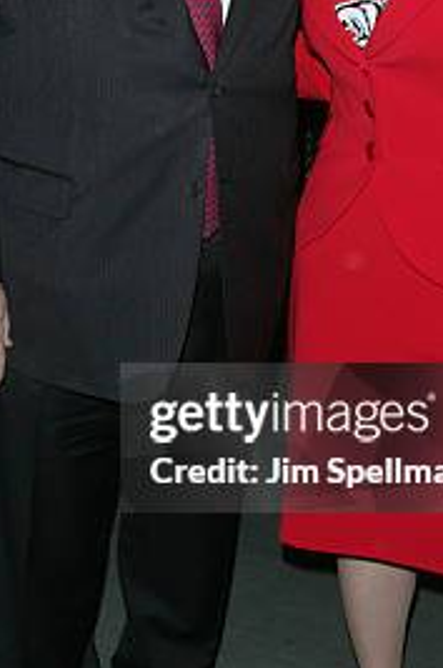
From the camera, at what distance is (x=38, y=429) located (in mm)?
2065

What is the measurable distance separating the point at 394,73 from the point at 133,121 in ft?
1.27

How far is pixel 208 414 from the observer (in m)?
2.37

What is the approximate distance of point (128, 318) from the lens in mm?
2001

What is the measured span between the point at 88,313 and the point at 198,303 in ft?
0.58

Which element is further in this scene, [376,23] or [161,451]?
[161,451]

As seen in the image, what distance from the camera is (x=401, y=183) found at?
6.61ft

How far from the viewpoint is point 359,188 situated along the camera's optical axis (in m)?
2.06

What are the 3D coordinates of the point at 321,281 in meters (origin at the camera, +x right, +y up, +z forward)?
(0.16, 0.08, 2.16)

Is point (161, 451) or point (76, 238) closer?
point (76, 238)

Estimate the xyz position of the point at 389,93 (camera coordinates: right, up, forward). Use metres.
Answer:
(0.24, 0.35, 1.97)

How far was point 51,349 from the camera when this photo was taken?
6.63 feet

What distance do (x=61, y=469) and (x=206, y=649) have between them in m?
0.52

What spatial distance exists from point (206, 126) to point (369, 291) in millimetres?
392

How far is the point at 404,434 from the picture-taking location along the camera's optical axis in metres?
2.23

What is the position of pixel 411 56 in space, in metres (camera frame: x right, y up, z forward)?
(0.27, 0.40, 1.93)

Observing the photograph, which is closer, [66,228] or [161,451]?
[66,228]

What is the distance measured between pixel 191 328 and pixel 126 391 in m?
0.14

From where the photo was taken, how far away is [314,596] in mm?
2971

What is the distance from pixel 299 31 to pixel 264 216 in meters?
0.31

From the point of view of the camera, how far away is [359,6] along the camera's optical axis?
197cm
